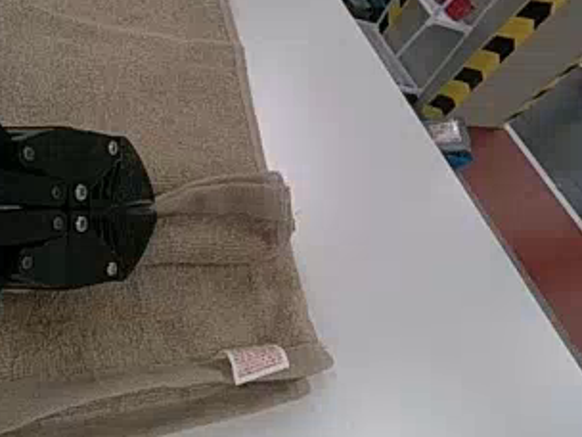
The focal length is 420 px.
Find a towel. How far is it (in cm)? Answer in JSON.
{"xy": [58, 361], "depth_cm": 17.6}
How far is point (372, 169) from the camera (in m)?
0.358
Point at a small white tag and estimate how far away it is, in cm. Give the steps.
Position in the image: (257, 361)
Edge pixels: (254, 347), (263, 377)
Size in pixels = √((263 - 254)² + (377 - 347)²) = 31 px
True size ≈ 1.5 cm
Depth = focal length · true size / size in pixels = 420 · 1.5 / 31 = 20.3 cm
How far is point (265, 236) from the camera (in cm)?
25.0
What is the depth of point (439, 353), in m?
0.275
